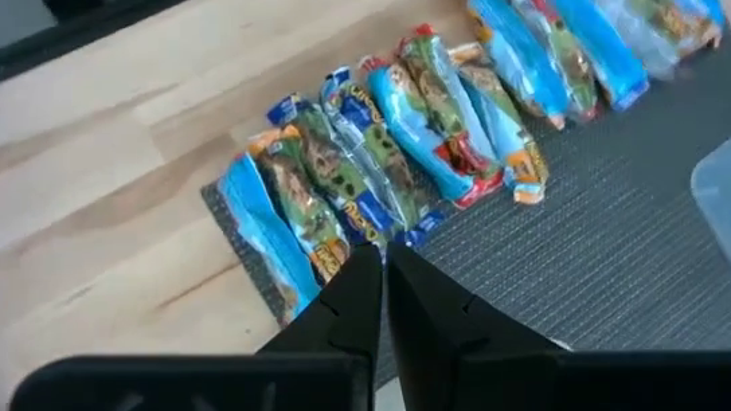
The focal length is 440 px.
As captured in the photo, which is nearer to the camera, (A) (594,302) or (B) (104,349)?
(B) (104,349)

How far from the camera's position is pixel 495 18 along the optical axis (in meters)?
0.327

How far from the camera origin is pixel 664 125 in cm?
38.7

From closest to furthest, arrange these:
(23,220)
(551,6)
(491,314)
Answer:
(491,314), (23,220), (551,6)

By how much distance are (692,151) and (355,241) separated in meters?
0.317

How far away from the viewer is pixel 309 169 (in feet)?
0.963

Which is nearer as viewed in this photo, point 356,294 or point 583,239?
point 356,294

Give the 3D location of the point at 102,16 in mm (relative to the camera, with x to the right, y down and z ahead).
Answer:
(-181, -130, 288)

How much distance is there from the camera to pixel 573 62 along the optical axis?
345 mm

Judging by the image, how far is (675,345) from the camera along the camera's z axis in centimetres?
37.5

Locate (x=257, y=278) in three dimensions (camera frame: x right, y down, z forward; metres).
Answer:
(-0.075, 0.050, 0.301)

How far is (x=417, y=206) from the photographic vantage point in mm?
310

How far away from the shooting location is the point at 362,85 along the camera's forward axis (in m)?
0.324

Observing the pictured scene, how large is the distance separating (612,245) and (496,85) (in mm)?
168

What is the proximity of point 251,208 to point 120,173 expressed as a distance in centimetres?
9.6

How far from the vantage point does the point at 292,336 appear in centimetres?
6.3

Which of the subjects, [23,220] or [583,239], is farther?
[583,239]

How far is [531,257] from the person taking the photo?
13.76 inches

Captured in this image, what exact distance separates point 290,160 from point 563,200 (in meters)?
0.224

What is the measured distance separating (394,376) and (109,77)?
286mm

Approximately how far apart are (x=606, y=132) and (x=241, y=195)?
304 millimetres

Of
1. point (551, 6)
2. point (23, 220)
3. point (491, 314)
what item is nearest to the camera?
point (491, 314)

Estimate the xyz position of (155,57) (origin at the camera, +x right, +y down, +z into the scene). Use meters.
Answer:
(-0.146, -0.103, 0.294)
